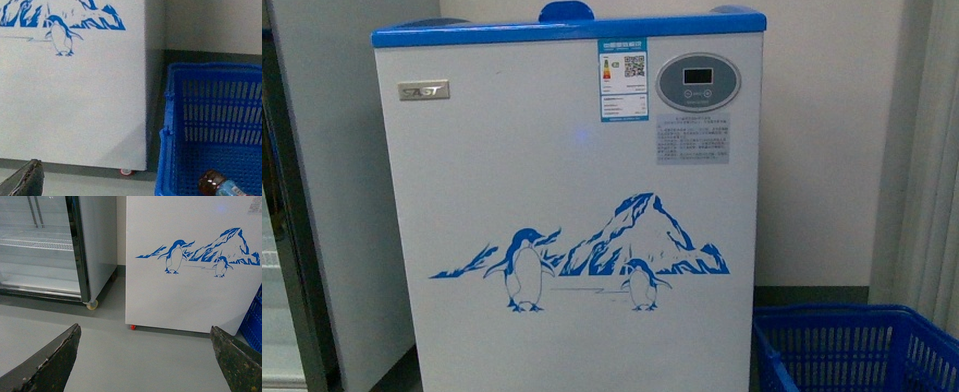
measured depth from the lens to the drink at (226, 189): 27.8in
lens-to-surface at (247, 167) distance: 33.1in
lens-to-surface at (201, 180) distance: 29.8in
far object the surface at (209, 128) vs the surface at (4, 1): the surface at (209, 128)
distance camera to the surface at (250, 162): 33.7in
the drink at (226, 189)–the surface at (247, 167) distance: 6.5in
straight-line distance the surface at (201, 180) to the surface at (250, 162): 7.2in
